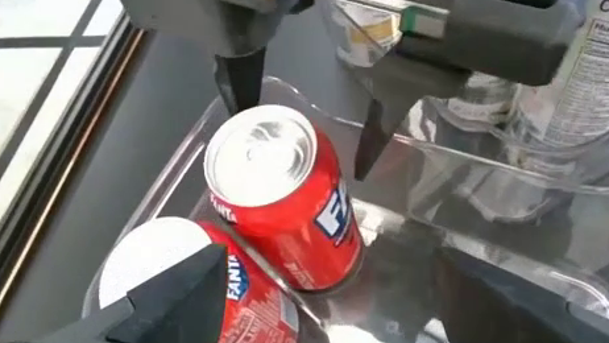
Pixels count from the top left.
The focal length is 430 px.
The real-world width of the red soda can at <278, 187> is close to 5.6 cm.
The depth of the red soda can at <278, 187> is 18.0 cm.
